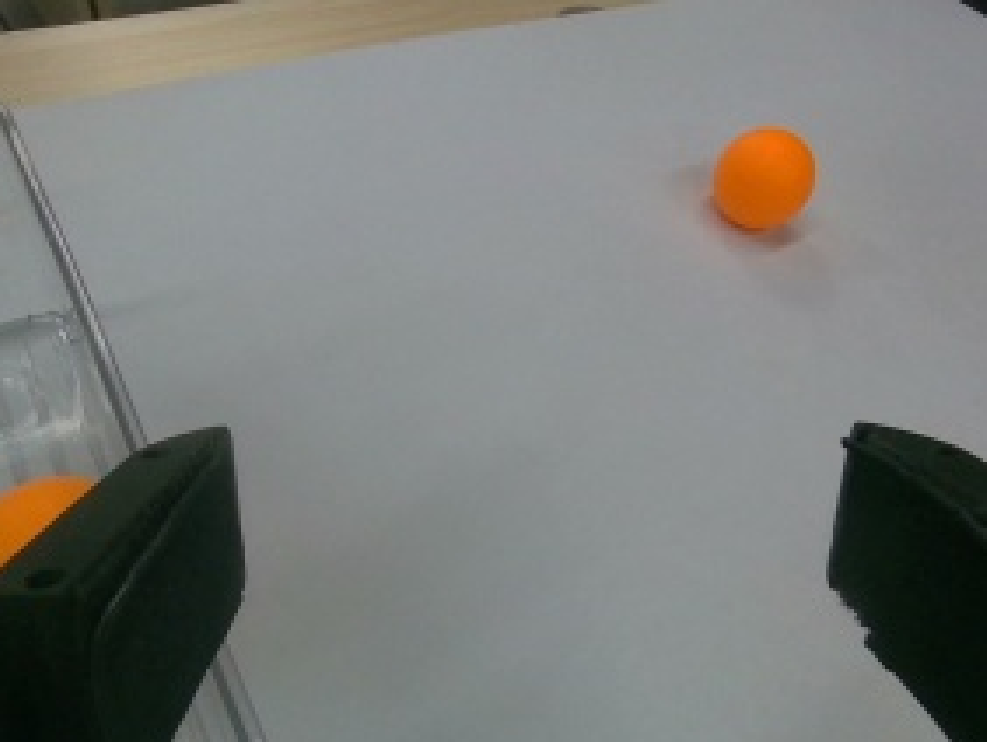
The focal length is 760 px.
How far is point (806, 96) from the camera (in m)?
0.40
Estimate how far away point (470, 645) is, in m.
0.20
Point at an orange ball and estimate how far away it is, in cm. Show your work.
Position in the image: (768, 166)
Opposite edges: (764, 127), (764, 229)
Size in pixels = 229 - 127 = 102 px
Physical size ~ 4.0 cm
Depth = focal length * physical size / size in pixels = 760 * 4.0 / 102 = 29.8 cm
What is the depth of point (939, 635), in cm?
7.6
